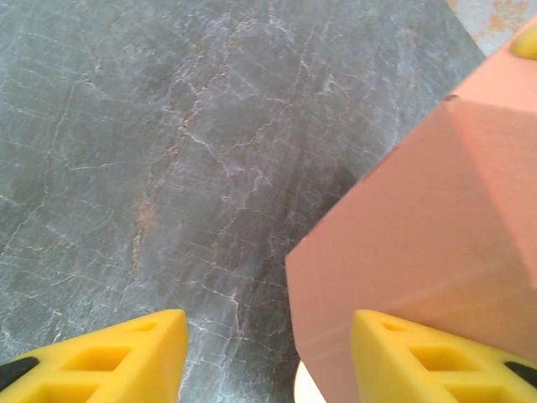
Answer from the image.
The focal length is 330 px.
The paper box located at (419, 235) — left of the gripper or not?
No
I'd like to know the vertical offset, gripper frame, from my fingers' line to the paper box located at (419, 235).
Up 2.7 cm
